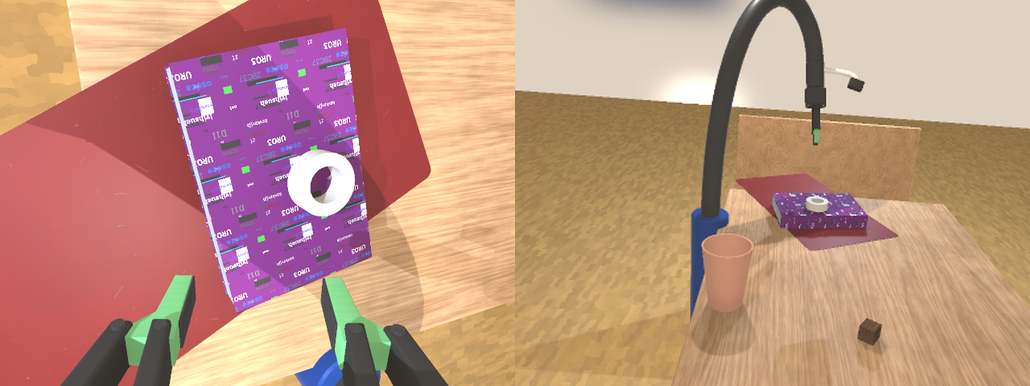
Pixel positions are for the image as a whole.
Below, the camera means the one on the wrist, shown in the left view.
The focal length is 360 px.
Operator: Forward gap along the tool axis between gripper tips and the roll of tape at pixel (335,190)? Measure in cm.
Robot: approximately 15.8 centimeters
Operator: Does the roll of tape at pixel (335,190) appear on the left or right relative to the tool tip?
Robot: right
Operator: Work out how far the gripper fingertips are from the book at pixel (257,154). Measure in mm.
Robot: approximately 148 millimeters
